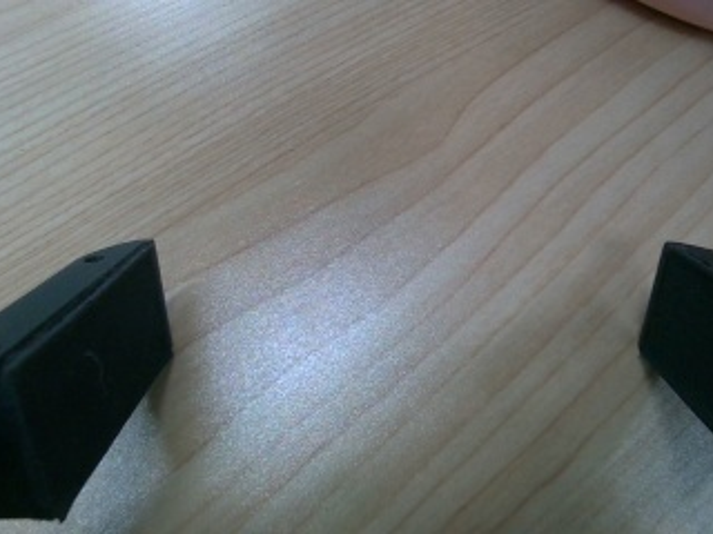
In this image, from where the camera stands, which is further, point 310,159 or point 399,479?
point 310,159

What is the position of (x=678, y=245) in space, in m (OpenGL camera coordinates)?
(0.053, 0.003, -0.077)

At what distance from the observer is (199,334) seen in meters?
0.10

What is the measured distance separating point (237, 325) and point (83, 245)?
0.04 m

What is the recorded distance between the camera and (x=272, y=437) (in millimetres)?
90

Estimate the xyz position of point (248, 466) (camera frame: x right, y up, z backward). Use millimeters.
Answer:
(-20, -36, -88)

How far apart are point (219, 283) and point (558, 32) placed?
4.37 inches

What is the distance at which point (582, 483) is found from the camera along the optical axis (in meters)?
0.09

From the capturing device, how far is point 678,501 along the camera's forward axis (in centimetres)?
8.4

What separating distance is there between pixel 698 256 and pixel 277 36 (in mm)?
111

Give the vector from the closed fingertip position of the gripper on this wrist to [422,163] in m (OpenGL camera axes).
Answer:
(0.001, 0.031, -0.001)

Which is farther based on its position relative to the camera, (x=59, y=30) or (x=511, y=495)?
(x=59, y=30)

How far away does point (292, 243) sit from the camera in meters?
0.10

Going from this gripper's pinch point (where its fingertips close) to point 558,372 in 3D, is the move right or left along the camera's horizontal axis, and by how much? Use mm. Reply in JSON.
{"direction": "right", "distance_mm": 25}

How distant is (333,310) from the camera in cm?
9.9

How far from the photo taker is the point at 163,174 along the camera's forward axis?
113mm

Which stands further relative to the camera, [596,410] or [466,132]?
[466,132]

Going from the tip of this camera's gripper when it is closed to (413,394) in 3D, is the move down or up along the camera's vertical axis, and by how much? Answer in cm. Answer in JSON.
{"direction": "down", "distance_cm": 1.8}

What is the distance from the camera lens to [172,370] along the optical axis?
95mm

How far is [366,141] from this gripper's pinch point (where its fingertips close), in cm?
3.9

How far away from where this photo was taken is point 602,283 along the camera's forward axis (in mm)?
101

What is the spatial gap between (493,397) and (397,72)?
83 millimetres

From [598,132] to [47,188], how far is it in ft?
0.43

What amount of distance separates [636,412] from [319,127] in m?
0.09

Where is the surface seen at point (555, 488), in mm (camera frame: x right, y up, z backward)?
(36, -40, -86)
